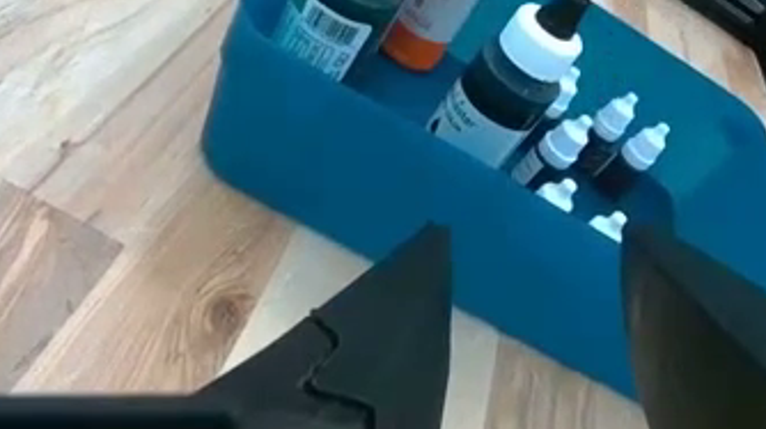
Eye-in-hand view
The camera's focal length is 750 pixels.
For the fingertips to be even with the small bottle seen at column 615, row 115, the arm must advance 27.3 cm.
With respect to the fingers, the small bottle seen at column 615, row 115 is located on the right.
Measured along the approach axis, the fingertips are short of the blue tray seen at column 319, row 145 by 13.4 cm.
I need to move sideways to line up with the blue tray, and the move is 6.2 cm left.
